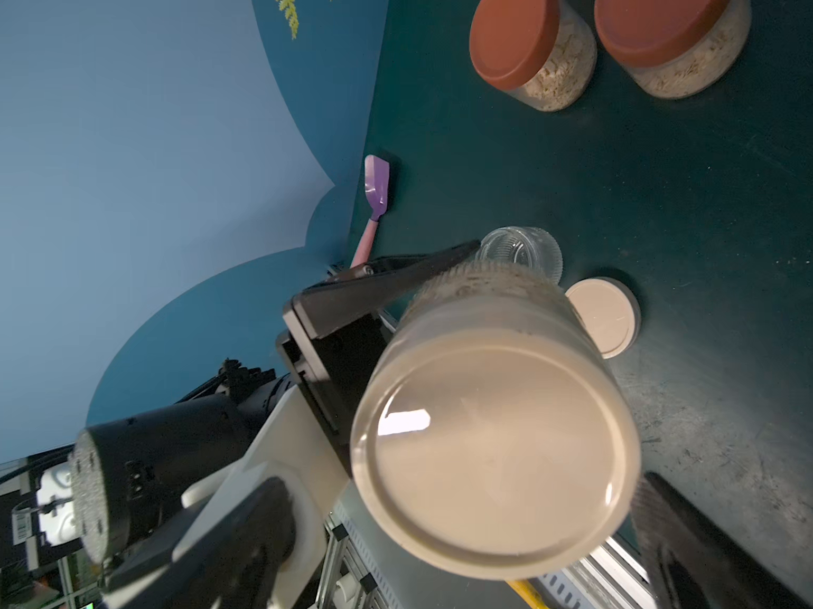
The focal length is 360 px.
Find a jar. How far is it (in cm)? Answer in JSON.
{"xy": [530, 38], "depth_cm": 29.1}
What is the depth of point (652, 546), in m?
0.087
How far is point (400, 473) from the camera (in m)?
0.104
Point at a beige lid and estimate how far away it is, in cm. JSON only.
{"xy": [604, 302], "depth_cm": 36.0}
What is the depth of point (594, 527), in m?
0.098
